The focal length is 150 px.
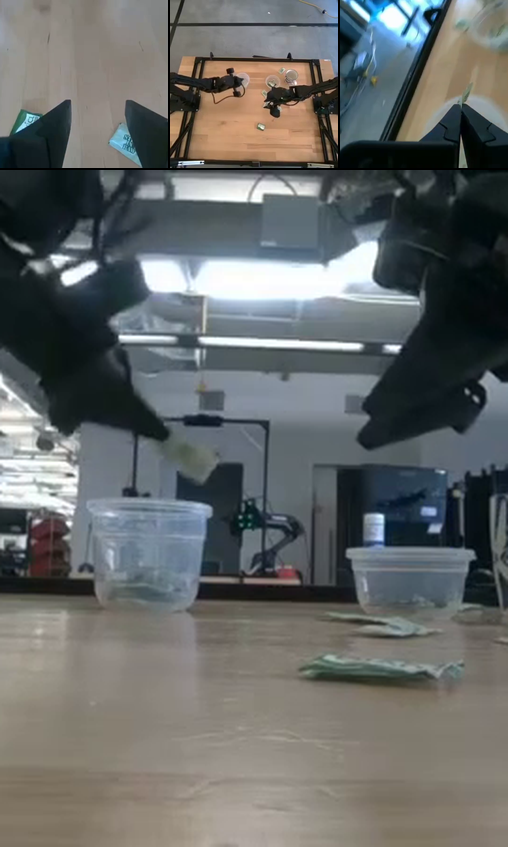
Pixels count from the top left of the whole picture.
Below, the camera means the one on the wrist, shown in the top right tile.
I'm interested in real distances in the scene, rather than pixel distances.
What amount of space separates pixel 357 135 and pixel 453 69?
214.6 cm

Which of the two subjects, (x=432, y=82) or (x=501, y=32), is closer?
(x=501, y=32)

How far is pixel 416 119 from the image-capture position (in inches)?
13.00

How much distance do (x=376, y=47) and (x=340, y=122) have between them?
160.1 cm

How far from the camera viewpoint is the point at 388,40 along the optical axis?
3.12 m

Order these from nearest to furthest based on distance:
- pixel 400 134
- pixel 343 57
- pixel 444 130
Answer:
pixel 444 130 → pixel 400 134 → pixel 343 57

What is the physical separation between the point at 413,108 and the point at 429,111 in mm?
52

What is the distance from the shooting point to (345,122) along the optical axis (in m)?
2.50

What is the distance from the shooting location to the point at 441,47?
1.336 feet

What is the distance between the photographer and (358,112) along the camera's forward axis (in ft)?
7.84

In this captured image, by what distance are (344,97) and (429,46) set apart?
9.967 feet

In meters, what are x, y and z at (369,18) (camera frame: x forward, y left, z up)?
(4.259, 1.459, 1.767)

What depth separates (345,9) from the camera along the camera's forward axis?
12.636 feet

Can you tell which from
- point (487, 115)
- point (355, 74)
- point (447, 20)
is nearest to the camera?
point (487, 115)

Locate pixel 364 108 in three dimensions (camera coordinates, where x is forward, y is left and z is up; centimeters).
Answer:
(233.3, 86.1, -37.0)

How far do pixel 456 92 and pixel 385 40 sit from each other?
316.6 cm

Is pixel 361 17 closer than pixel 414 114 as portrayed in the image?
No

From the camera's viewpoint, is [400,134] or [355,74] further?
[355,74]

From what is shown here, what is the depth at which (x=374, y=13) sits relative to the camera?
432.1 centimetres

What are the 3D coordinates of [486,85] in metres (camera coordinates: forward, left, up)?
(0.261, -0.113, -0.002)

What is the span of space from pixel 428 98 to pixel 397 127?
97 millimetres

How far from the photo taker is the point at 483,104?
0.25 m

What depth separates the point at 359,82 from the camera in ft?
9.68
